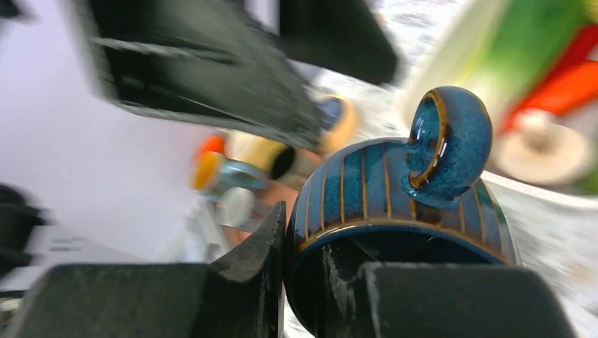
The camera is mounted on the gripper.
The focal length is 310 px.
<question>What is the range offset of the surface at <125, 134> behind the surface at <538, 165>?
1: 12.4 centimetres
2: 30.7 centimetres
3: 48.4 centimetres
4: 19.5 centimetres</question>
<answer>2</answer>
<question>Checking: how far is the surface at <566, 45> from my camera right now?
1: 64.3 centimetres
2: 34.4 centimetres</question>
<answer>2</answer>
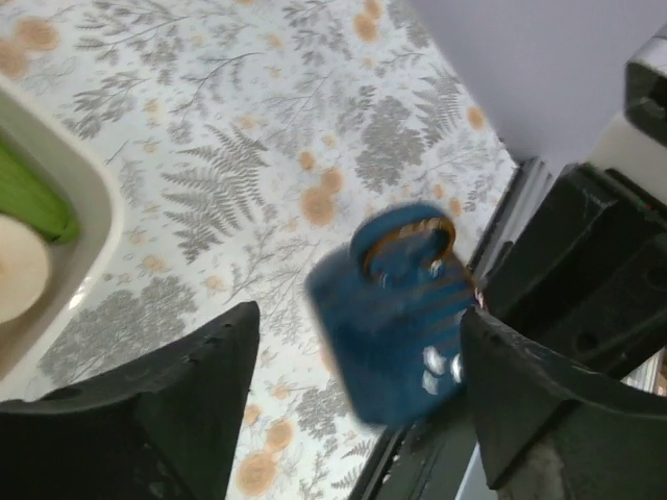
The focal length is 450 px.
<question>What is the range offset of the surface at <430, 196> behind the surface at <428, 259>?
1: 202.8 centimetres
2: 47.1 centimetres
3: 22.7 centimetres
4: 97.7 centimetres</question>
<answer>2</answer>
<question>Checking: how far is the surface at <539, 361> from my camera right now?
1: 13.5 centimetres
2: 9.0 centimetres</question>
<answer>2</answer>
